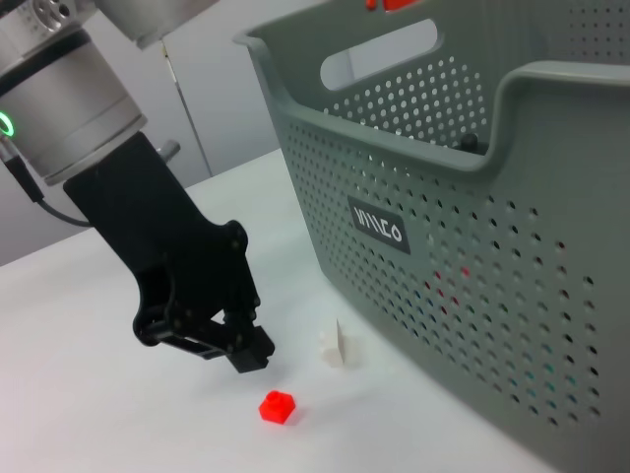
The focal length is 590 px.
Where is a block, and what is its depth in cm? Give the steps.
Pixel: (276, 407)
Edges: (268, 421), (286, 393)
Apparent size = sqrt((286 - 268)^2 + (421 - 393)^2) = 33 px
True size: about 1.9 cm
Depth = focal length * true size / apparent size = 590 * 1.9 / 33 = 34.0 cm
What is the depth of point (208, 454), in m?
0.34
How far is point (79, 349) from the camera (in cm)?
48.0
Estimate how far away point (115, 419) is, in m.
0.39
